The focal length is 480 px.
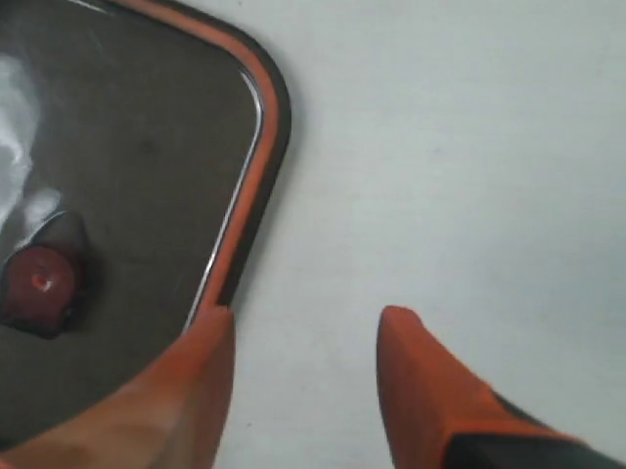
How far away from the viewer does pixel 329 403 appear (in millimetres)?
222

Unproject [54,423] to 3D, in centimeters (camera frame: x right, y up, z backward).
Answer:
(-11.5, -9.4, -21.7)

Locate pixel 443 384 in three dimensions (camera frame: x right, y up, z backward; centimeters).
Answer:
(2.2, -2.9, -8.2)

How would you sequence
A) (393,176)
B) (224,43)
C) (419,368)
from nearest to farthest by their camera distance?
(419,368) → (224,43) → (393,176)

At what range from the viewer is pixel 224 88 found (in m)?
0.20

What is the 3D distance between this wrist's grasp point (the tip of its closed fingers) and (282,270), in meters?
0.10

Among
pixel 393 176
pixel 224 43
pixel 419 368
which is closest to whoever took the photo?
pixel 419 368

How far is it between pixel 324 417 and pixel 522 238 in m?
0.12

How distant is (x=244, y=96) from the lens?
204 mm

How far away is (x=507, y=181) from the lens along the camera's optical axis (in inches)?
8.41

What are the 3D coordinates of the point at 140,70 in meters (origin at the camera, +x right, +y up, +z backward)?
(-0.072, 0.060, -0.203)

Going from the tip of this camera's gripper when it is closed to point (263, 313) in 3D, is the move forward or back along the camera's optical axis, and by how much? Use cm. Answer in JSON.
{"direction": "forward", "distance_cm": 9.7}

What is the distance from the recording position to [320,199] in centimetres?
21.2

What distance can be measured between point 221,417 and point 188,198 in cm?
11.9

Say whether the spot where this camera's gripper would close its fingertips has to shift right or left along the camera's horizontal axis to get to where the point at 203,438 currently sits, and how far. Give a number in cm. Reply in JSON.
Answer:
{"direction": "left", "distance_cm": 2.0}

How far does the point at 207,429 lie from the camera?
94 mm

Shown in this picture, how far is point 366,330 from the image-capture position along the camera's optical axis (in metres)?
0.22

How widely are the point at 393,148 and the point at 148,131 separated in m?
0.11

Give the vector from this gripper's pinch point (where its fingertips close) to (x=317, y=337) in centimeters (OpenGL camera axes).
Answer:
(0.3, -2.4, -9.8)

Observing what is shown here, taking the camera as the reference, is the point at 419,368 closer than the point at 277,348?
Yes

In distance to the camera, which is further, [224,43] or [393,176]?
[393,176]

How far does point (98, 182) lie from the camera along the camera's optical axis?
8.17 inches

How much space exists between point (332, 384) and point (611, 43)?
19.4 centimetres

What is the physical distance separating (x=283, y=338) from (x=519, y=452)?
162mm

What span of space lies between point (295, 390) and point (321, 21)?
164 mm

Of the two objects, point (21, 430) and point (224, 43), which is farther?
point (21, 430)

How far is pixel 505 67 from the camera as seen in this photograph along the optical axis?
8.25 inches
